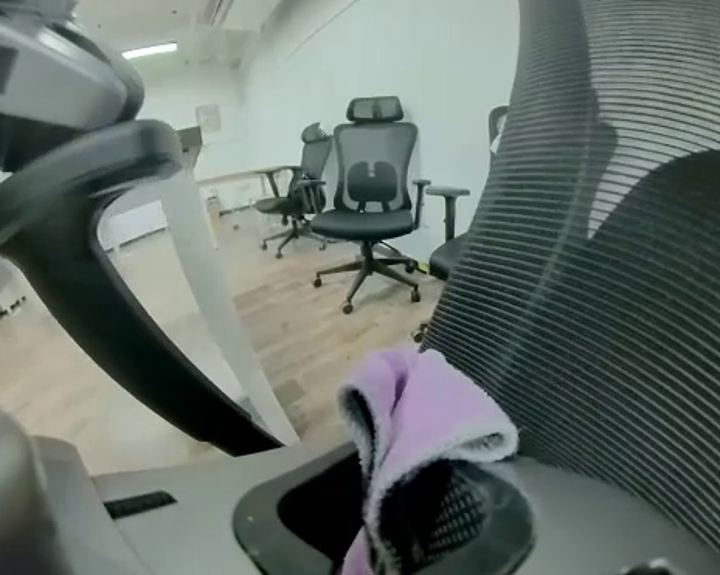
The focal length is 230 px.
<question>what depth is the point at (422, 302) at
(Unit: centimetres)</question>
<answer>Approximately 128.1 centimetres.</answer>
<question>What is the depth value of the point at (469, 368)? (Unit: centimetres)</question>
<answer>I'd estimate 13.3 centimetres.</answer>
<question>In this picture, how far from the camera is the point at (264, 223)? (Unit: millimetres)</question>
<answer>I'd estimate 3027 millimetres.</answer>
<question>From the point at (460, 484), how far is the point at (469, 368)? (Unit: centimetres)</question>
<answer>Best guess: 8.3 centimetres.</answer>
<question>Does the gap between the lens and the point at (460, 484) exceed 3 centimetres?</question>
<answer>yes</answer>
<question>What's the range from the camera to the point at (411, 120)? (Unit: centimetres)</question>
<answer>It's 127.0 centimetres away.</answer>
